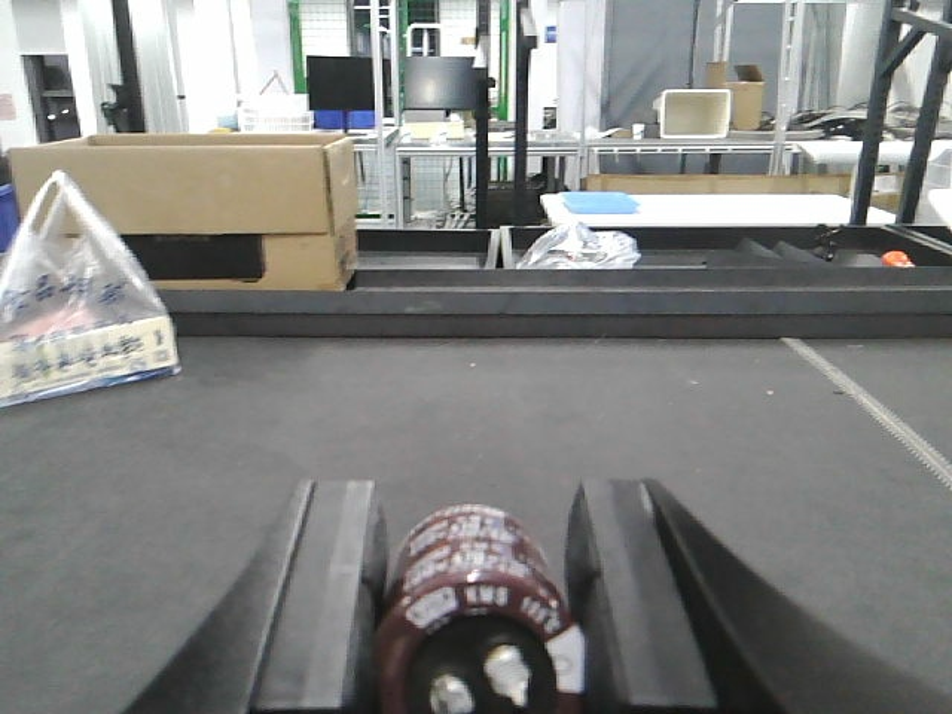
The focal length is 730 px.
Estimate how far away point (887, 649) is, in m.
0.514
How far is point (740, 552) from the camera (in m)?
0.614
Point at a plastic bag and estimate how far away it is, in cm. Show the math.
Location: (84, 319)
Endpoints: (50, 179), (90, 387)
Size in pixels = √((90 − 50)² + (387 − 179)²) = 212 px
True size ≈ 26.6 cm
Distance = focal length × true size ÷ size in pixels = 730 × 26.6 ÷ 212 = 91.6 cm
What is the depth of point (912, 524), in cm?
65.3
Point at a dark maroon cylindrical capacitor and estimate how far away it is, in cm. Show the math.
Location: (478, 635)
Endpoints: (387, 609), (567, 609)
Size in pixels = 567 − 387 = 180 px
True size ≈ 2.3 cm
Distance = focal length × true size ÷ size in pixels = 730 × 2.3 ÷ 180 = 9.3 cm
